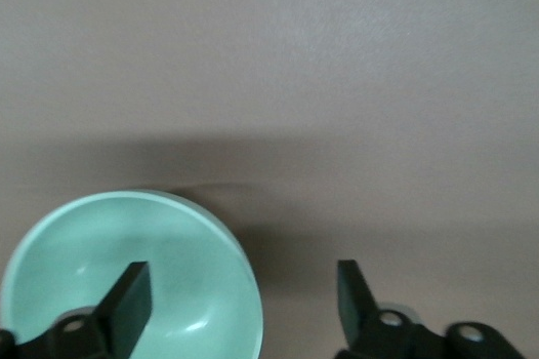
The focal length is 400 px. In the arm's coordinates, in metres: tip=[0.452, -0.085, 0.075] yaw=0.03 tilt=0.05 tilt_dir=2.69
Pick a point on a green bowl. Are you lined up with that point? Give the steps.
Green bowl: at (203, 327)
Spot straight below the gripper: (258, 214)
Offset right in the picture ≈ -0.035 m
Offset up in the picture ≈ -0.068 m
Picture right, in the arm's axes = (cos(yaw), sin(yaw)) = (cos(0.03), sin(0.03)) = (1.000, 0.030)
Picture up, in the arm's axes = (-sin(yaw), cos(yaw)) = (-0.030, 1.000)
Move = offset right × picture right + offset up × picture up = -0.035 × (1.000, 0.030) + (-0.068) × (-0.030, 1.000) = (-0.033, -0.069) m
Target = tip + move = (0.452, -0.085) + (-0.033, -0.069) = (0.419, -0.154) m
Distance to move = √((-0.033)² + (-0.069)²) = 0.076 m
Lined up (within 0.02 m)? 0.076 ≥ 0.02, so no
